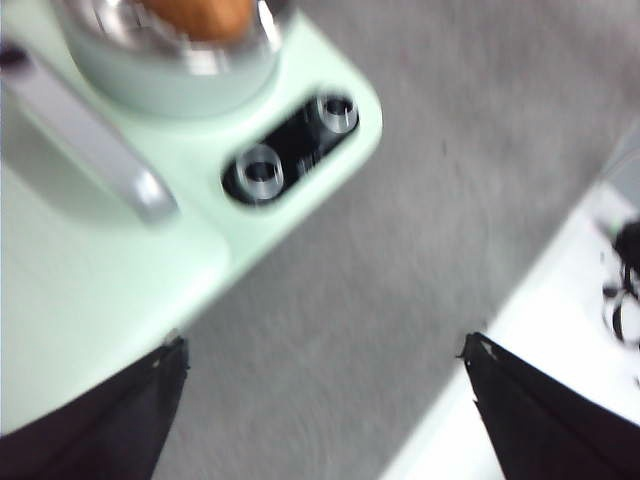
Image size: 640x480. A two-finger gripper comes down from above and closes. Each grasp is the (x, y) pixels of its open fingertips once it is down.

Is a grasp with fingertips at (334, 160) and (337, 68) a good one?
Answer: Yes

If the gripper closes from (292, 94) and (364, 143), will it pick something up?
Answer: No

